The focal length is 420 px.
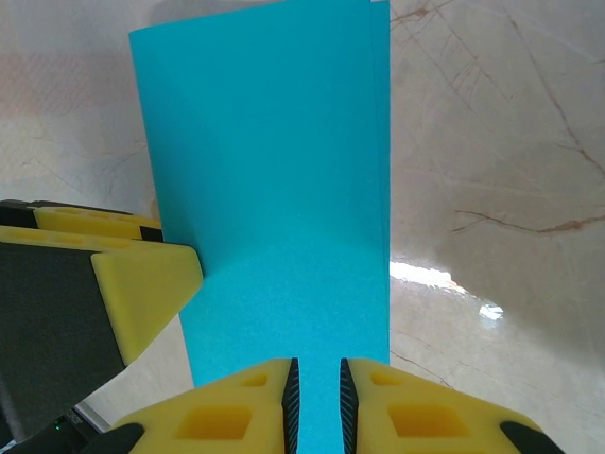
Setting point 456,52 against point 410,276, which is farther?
point 410,276

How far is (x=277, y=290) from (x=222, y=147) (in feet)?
0.163

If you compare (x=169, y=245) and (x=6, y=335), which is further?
(x=169, y=245)

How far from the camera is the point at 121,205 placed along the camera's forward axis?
0.680ft

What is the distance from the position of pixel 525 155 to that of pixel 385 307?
0.185 ft

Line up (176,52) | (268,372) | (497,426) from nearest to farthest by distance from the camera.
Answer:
(497,426) → (268,372) → (176,52)

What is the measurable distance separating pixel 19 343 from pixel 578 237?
137 millimetres

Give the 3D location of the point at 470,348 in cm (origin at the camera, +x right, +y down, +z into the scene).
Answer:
(4.4, 3.1, 10.7)

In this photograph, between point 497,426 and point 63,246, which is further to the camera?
point 63,246

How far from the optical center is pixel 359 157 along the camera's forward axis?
0.352 feet

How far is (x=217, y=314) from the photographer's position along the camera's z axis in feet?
0.532

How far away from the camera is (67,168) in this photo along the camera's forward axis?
0.235 meters

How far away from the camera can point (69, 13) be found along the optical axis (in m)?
0.178

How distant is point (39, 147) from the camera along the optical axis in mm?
252

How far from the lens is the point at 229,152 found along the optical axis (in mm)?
131

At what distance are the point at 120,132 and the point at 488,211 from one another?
0.157m

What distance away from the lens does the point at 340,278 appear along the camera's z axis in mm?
124

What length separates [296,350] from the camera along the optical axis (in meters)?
0.145

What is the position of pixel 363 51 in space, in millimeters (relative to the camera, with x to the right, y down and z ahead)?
(14, -41, 97)

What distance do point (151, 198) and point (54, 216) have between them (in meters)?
0.039

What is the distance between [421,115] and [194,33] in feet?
0.243

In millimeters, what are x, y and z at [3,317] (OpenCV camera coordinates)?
(-78, 24, 109)

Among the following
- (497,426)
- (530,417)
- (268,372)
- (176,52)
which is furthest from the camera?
(176,52)
